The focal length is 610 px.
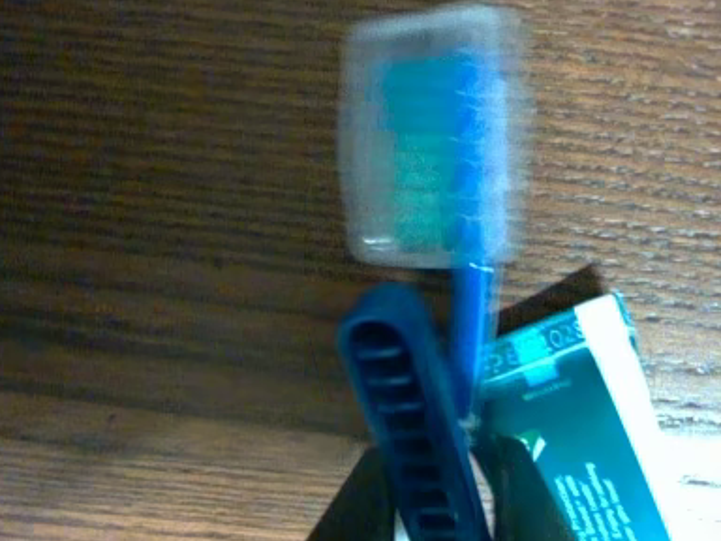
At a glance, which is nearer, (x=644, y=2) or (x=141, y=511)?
(x=644, y=2)

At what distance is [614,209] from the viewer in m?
0.099

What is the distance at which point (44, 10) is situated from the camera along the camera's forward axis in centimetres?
10.4

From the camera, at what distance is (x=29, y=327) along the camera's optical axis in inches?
4.44

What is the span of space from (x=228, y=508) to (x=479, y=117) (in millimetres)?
82

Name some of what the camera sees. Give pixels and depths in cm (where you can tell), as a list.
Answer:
- clear cap (434, 138)
- toothbrush (425, 393): 8.3 cm
- teal toothpaste tube (584, 457): 9.5 cm

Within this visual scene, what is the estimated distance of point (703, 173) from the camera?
9.7 centimetres

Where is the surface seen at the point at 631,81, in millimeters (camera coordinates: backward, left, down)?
(-96, -45, -31)

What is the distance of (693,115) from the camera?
0.314 feet

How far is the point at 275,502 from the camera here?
11.3cm

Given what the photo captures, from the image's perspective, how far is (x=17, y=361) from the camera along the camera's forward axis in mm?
114

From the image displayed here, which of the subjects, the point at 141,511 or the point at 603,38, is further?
the point at 141,511

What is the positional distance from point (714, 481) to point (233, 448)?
0.086m

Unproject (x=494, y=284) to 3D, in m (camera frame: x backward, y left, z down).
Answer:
(-0.102, -0.023, 0.002)

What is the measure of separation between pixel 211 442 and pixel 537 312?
63 mm

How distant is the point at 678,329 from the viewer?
3.95 inches

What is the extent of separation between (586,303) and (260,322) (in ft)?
0.184
